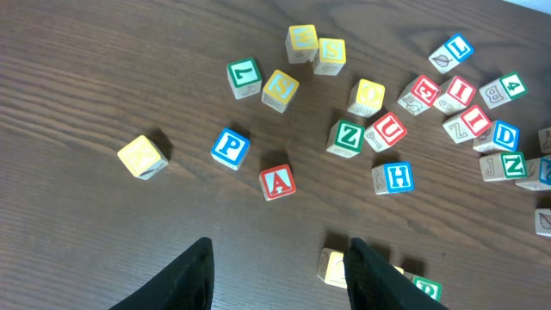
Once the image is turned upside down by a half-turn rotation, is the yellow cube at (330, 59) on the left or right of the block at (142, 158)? left
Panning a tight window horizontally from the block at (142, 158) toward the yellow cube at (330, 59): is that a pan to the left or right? right
